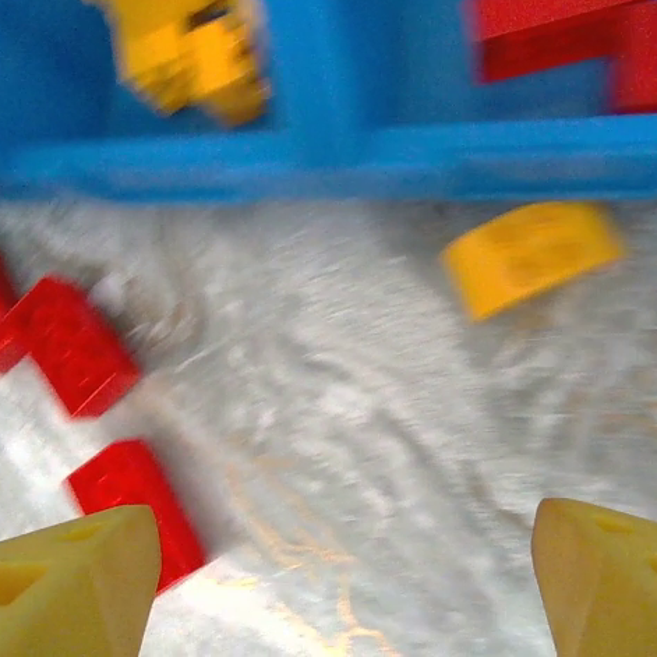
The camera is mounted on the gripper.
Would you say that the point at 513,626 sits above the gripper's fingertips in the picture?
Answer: no
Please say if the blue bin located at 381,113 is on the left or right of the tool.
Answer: right
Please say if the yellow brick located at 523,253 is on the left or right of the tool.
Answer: right
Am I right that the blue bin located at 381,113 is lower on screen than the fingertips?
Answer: no
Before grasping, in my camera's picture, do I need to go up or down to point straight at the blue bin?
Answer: up
